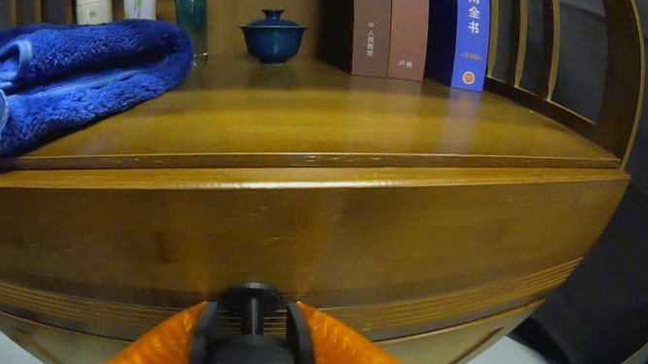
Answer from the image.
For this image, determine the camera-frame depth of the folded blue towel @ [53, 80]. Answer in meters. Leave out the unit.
0.11

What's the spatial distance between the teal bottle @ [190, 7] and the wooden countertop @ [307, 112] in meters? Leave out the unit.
0.25

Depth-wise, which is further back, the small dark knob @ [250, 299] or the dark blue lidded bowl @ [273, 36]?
dark blue lidded bowl

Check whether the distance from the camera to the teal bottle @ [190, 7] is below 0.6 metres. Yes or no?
Yes.

